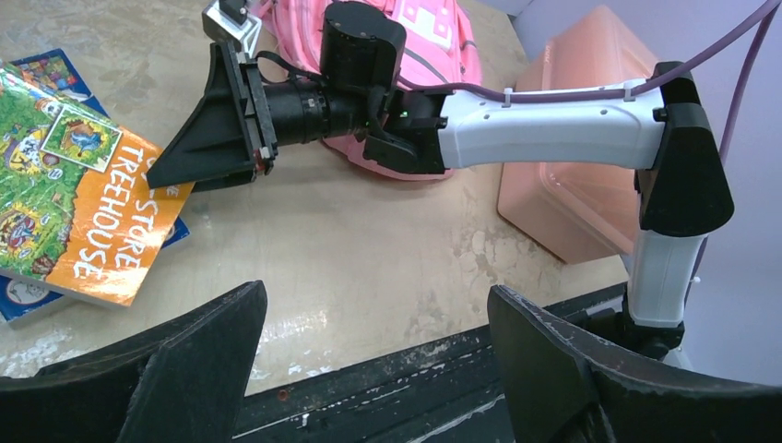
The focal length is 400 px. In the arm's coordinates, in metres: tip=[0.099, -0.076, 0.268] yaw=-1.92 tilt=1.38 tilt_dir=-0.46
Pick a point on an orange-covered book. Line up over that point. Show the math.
Orange-covered book: pixel (85, 217)
Spot straight below the gripper: (229, 377)
Offset right in the picture ≈ -0.132 m
Offset up in the picture ≈ 0.089 m
Picture right, in the arm's axes = (cos(yaw), sin(yaw)) = (cos(-1.92), sin(-1.92)) = (-0.342, -0.940)
Picture up, in the arm's axes = (-sin(yaw), cos(yaw)) = (0.940, -0.342)
Move = offset right × picture right + offset up × picture up = -0.132 × (-0.342, -0.940) + 0.089 × (0.940, -0.342) = (0.129, 0.094) m
Target = tip + move = (0.099, -0.076) + (0.129, 0.094) = (0.228, 0.018) m
Length of the move = √(0.129² + 0.094²) = 0.160 m
Lined up already (within 0.02 m)? 0.160 ≥ 0.02, so no
